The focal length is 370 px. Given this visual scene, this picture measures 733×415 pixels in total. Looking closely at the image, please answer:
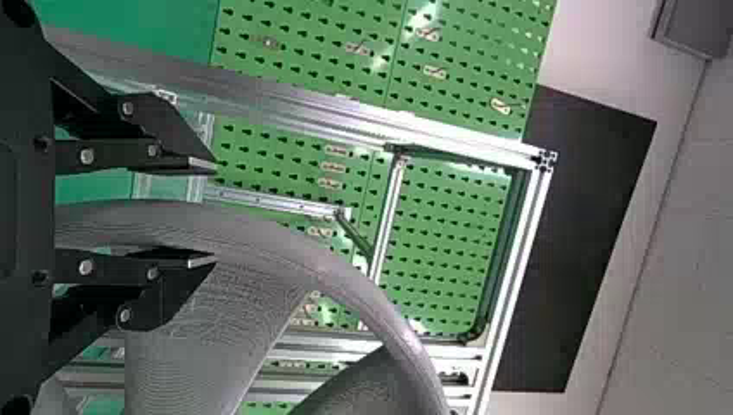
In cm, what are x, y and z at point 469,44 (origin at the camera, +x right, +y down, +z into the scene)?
(32.4, -51.8, 115.8)

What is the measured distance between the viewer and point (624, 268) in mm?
1617

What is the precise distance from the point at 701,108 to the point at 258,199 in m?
1.799

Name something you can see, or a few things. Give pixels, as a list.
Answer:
- wheel [267,241]

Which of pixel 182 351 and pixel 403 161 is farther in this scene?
pixel 403 161

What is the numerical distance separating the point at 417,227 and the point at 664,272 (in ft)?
3.855

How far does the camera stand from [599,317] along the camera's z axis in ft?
5.359

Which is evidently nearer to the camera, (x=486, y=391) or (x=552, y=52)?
(x=486, y=391)

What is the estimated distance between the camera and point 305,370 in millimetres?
324

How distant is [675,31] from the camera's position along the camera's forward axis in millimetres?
1435

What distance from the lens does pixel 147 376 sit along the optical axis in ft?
0.572

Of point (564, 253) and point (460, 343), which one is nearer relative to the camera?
point (460, 343)

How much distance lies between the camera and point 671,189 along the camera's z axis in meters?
1.582

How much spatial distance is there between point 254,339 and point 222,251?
56mm

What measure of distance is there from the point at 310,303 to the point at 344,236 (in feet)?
0.789

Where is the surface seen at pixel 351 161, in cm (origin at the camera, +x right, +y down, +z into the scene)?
(-4.1, -14.7, 113.2)

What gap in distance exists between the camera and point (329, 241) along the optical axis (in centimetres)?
115.9

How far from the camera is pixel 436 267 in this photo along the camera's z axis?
4.150ft
